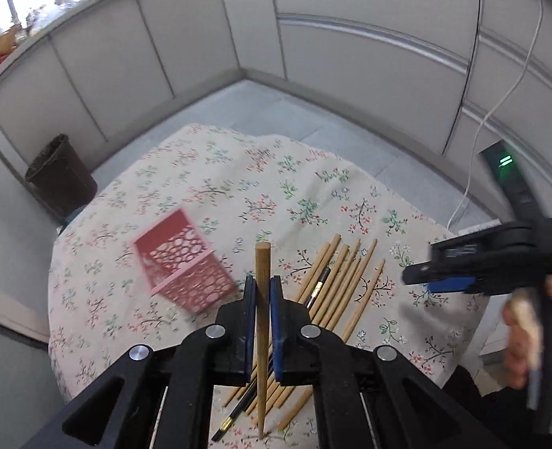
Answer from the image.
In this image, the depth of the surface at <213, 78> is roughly 112.1 centimeters.
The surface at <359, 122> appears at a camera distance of 85.9 centimeters.
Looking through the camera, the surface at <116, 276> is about 31.8 centimeters away.
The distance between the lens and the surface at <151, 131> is 105.5 centimeters.
